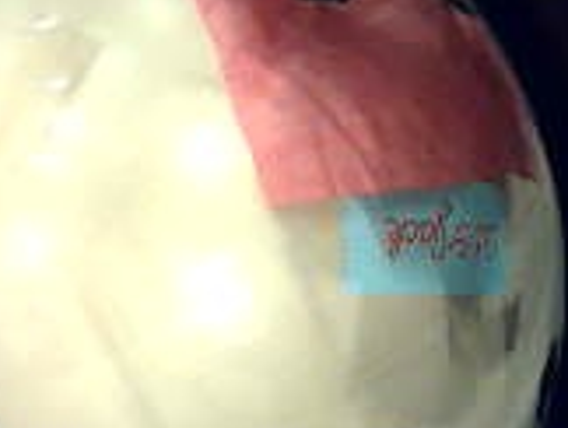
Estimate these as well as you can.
- For this image, determine the depth of point (50, 170). (in mm)
- 87 millimeters
- How much distance lies between point (92, 380) and point (8, 121), point to point? (in mm)
- 156 millimeters
- what is distance of point (15, 107) to the camera
(in mm)
- 82 millimeters
- Compute the depth of point (191, 422) in camera coordinates. (in mm)
- 105 millimeters
- 200 millimeters: is point (8, 121) farther than that from the camera? Reply YES or NO.
- NO
- Compute the depth of point (254, 177) in camera coordinates. (in mm)
- 97 millimeters
